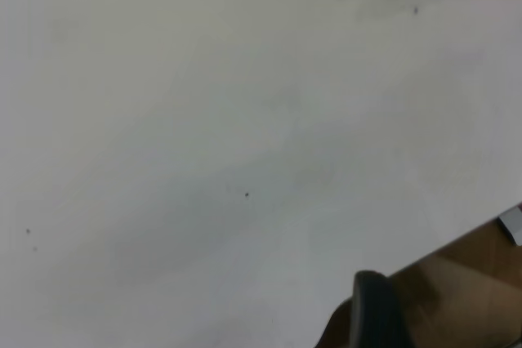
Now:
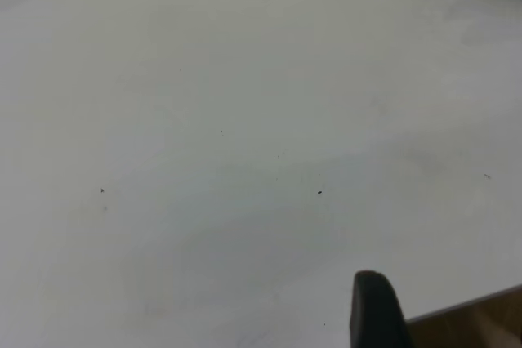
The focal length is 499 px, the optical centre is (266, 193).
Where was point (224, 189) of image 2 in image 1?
[155, 213]
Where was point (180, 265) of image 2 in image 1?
[126, 298]
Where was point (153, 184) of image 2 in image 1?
[82, 220]
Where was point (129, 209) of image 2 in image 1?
[62, 251]
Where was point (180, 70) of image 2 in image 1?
[85, 95]
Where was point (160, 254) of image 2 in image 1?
[104, 290]
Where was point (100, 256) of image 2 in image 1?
[43, 304]
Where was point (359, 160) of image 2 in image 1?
[280, 161]
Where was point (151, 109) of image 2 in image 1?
[63, 142]
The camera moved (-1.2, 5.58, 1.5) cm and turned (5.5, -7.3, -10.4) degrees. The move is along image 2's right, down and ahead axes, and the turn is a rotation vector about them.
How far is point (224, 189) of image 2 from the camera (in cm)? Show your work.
Match in image 1: (155, 213)
Lens distortion: small
Without the rotation = (155, 213) rotated by (-5.5, 7.3, 10.4) degrees = (213, 246)
Shift in y = 246 - 189 = 57 px
Pixels from centre = 246 - 193 = 53 px
Depth = (focal length * move down - pixels from centre * move ahead) / shift = (499 * 5.58 - 53 * 1.5) / 57 = (2784.42 - 79.5) / 57 = 2704.92 / 57 = 47.5 cm
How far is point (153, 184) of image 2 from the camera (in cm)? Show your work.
Match in image 1: (82, 220)
Lens distortion: small
Without the rotation = (82, 220) rotated by (-5.5, 7.3, 10.4) degrees = (144, 239)
Shift in y = 239 - 184 = 55 px
Pixels from centre = 239 - 193 = 46 px
Depth = (focal length * move down - pixels from centre * move ahead) / shift = (499 * 5.58 - 46 * 1.5) / 55 = (2784.42 - 69) / 55 = 2715.42 / 55 = 49.4 cm
